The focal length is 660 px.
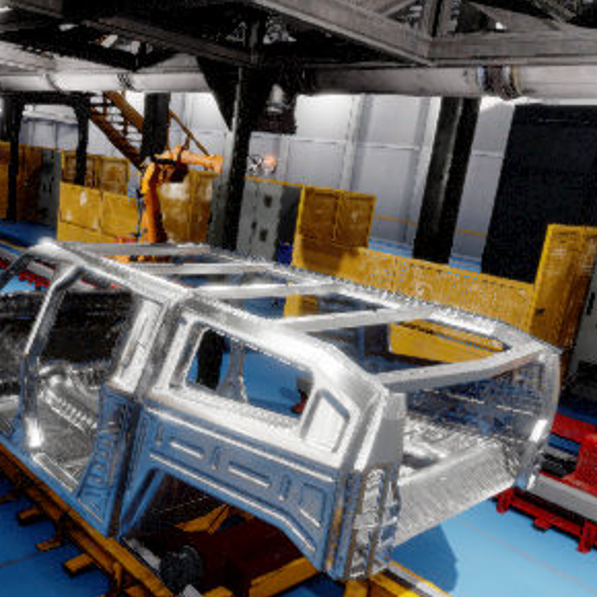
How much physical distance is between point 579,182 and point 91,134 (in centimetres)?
3767

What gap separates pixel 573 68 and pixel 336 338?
7.93 ft

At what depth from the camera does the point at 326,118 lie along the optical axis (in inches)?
1231

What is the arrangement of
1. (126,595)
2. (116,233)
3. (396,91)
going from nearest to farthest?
(126,595) → (396,91) → (116,233)

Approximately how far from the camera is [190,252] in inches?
190

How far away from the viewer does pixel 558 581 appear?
15.2ft

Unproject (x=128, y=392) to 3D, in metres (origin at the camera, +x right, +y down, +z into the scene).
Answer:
(-0.83, 0.45, 3.09)

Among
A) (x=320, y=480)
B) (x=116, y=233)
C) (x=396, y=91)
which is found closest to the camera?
(x=320, y=480)

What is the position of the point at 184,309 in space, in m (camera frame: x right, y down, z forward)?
(-0.55, 0.06, 3.04)

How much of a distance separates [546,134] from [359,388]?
46.0 ft

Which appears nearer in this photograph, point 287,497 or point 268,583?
point 287,497

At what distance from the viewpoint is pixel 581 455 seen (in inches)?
213

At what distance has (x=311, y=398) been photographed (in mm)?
2430

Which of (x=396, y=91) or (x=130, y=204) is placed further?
(x=130, y=204)

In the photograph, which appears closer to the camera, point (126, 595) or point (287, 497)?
point (287, 497)

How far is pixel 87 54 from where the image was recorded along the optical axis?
734cm

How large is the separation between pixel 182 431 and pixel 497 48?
3676 millimetres

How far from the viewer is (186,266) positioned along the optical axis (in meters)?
3.98

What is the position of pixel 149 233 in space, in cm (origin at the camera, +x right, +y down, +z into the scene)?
(-206, -87, 879)

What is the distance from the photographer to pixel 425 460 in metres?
3.61

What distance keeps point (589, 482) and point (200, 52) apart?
16.1 ft

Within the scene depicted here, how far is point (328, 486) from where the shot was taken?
2299mm

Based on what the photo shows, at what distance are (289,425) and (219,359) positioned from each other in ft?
15.2
